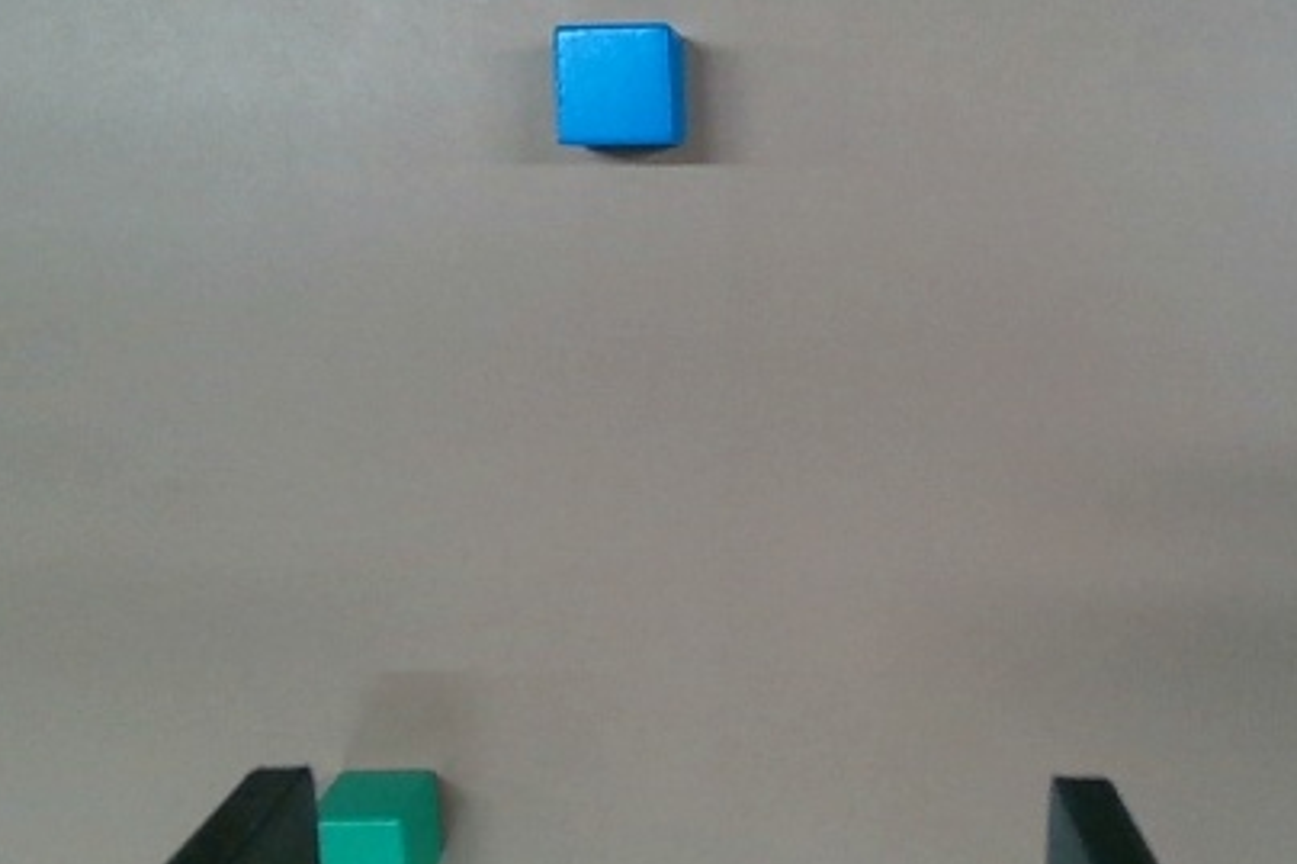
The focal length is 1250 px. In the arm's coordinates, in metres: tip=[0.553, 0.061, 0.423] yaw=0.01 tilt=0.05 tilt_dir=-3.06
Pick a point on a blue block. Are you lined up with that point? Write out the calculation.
Blue block: at (618, 69)
Spot straight below the gripper: (795, 373)
Error right in the image ≈ -0.072 m
Error up in the image ≈ 0.137 m
Image right, in the arm's axes = (cos(yaw), sin(yaw)) = (cos(0.01), sin(0.01)) = (1.000, 0.010)
Image up, in the arm's axes = (-sin(yaw), cos(yaw)) = (-0.010, 1.000)
Move = error right × image right + error up × image up = -0.072 × (1.000, 0.010) + 0.137 × (-0.010, 1.000) = (-0.073, 0.136) m
Target = tip + move = (0.553, 0.061) + (-0.073, 0.136) = (0.480, 0.197) m
Distance to move = √((-0.073)² + 0.136²) = 0.154 m
Lined up (within 0.02 m)? 0.154 ≥ 0.02, so no
